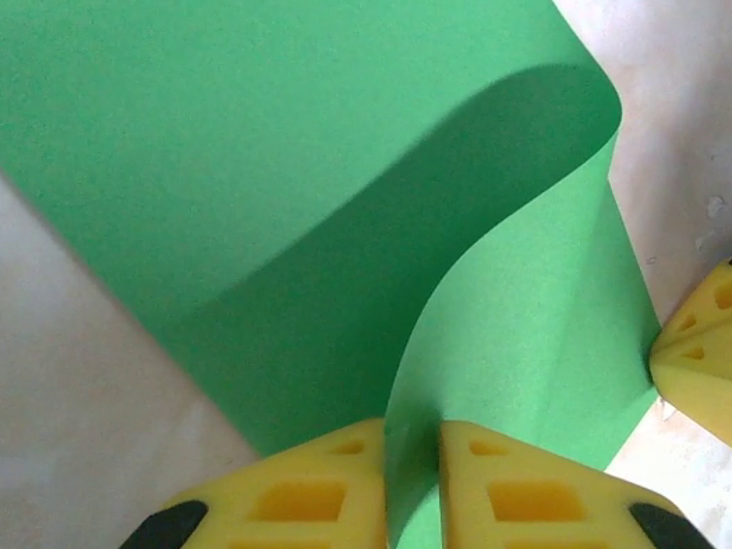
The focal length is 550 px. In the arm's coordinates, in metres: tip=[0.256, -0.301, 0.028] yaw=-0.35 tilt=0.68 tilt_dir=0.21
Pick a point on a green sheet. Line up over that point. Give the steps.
Green sheet: pixel (315, 131)
Where the gripper would land: (418, 447)
Offset right in the picture ~ -0.012 m
Offset up in the picture ~ 0.053 m
Picture right, in the arm's axes = (cos(yaw), sin(yaw)) = (cos(-0.35), sin(-0.35)) = (0.939, -0.343)
Picture up, in the arm's axes = (-sin(yaw), cos(yaw)) = (0.343, 0.939)
Move = offset right * picture right + offset up * picture up = -0.012 * (0.939, -0.343) + 0.053 * (0.343, 0.939) = (0.007, 0.054) m
Target = tip + move = (0.256, -0.301) + (0.007, 0.054) = (0.263, -0.247) m
Distance to move = sqrt(0.007**2 + 0.054**2) = 0.054 m
Lined up before moving (within 0.02 m)? 0.054 >= 0.02, so no
